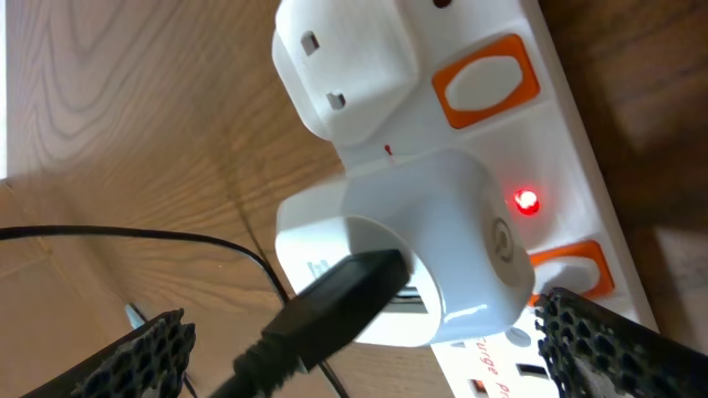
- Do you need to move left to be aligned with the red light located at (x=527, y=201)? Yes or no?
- No
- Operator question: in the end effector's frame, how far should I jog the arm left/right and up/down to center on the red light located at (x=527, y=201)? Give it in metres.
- Right by 0.044 m; up by 0.033 m
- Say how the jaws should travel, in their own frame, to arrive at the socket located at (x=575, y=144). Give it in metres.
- Right by 0.053 m; up by 0.048 m; forward by 0.010 m
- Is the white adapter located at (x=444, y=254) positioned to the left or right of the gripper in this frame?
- Right
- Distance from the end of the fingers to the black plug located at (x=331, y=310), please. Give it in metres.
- Roughly 0.038 m
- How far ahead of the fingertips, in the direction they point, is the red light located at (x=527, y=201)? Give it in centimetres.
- Roughly 1.0 cm
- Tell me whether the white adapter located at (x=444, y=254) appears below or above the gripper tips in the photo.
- Above
